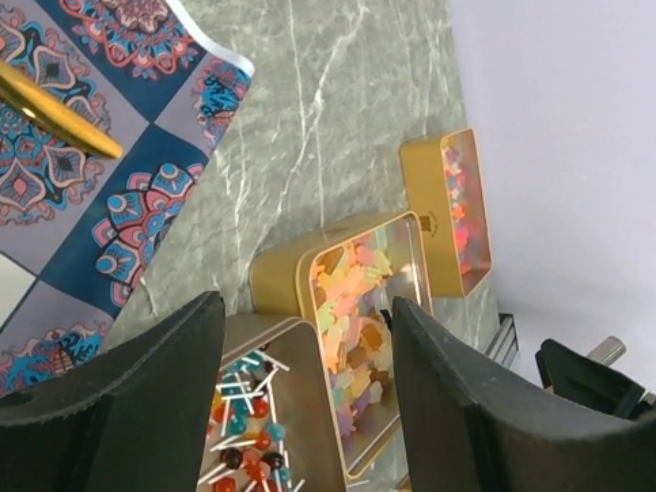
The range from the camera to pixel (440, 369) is 9.2 centimetres.
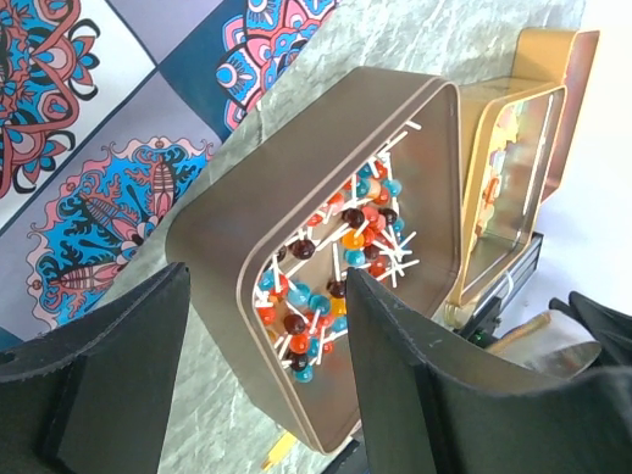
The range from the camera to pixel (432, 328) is 9.7 centimetres.
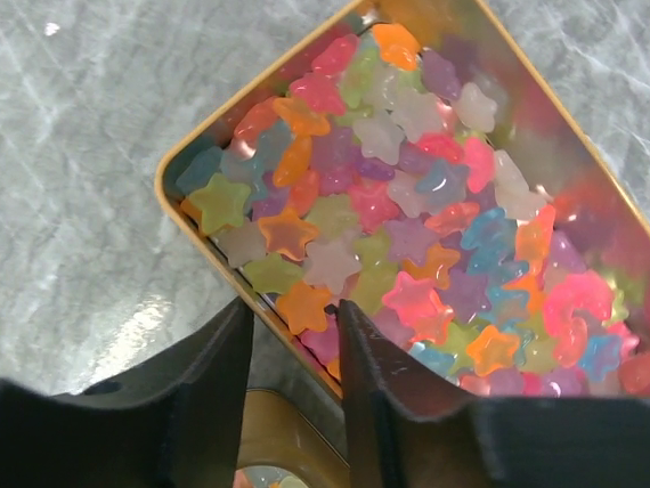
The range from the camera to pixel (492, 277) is 17.4 centimetres.
